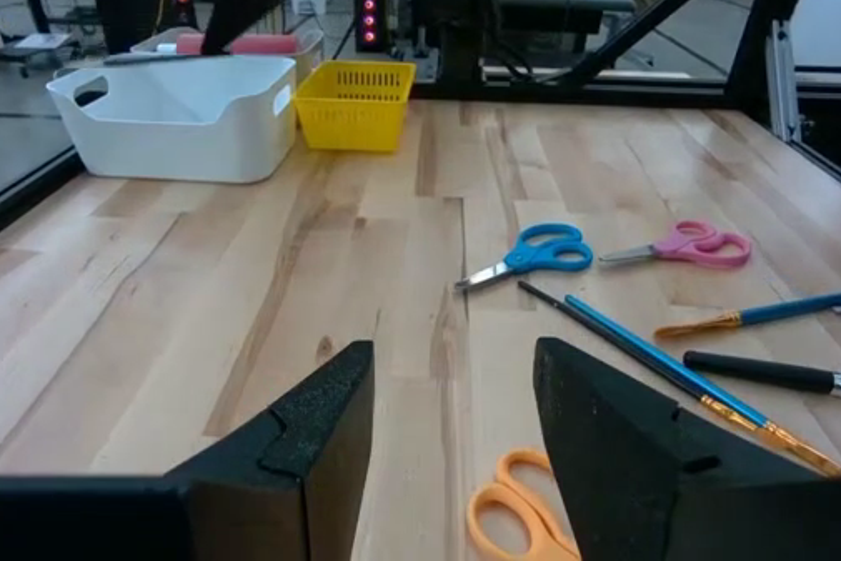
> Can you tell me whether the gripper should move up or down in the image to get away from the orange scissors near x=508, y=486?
up
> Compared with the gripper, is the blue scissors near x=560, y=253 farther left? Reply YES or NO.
NO
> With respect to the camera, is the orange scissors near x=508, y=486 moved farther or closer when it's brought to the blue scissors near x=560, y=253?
farther
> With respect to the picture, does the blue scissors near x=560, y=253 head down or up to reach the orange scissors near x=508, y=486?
down
